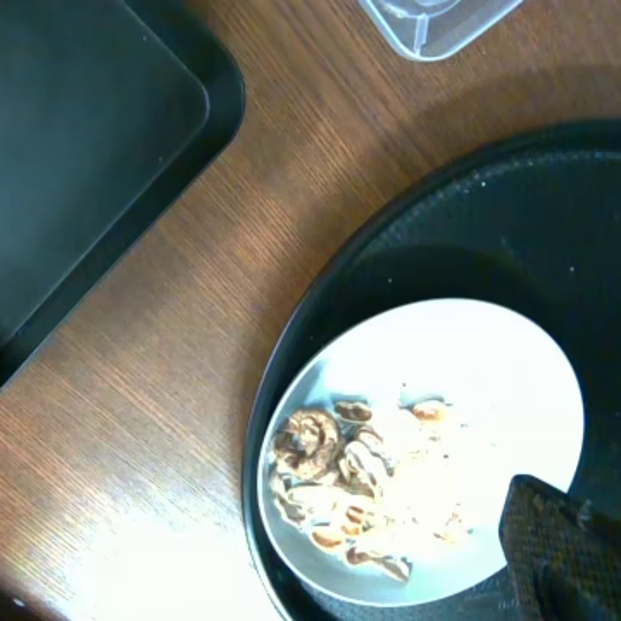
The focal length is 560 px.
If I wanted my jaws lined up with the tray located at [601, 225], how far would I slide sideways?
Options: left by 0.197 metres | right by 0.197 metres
right by 0.197 metres
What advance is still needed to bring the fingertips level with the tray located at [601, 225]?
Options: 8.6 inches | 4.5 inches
8.6 inches
